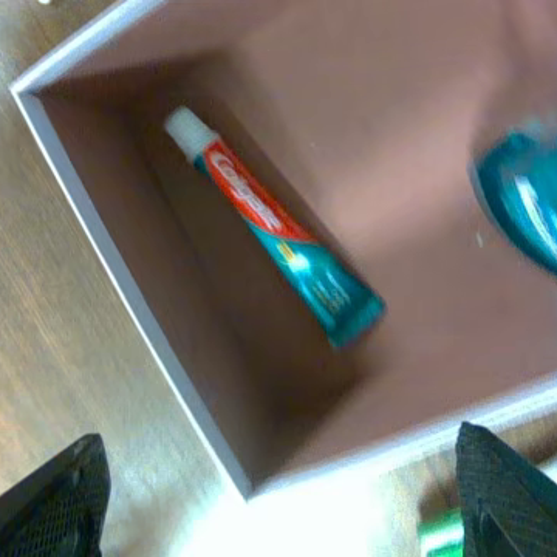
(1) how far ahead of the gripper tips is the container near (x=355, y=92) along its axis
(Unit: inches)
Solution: Approx. 7.8 inches.
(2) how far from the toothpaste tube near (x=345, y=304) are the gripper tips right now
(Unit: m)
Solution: The gap is 0.179 meters.
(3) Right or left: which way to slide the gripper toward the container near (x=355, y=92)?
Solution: Right!
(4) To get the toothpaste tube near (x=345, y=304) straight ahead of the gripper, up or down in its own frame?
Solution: Move the gripper down.
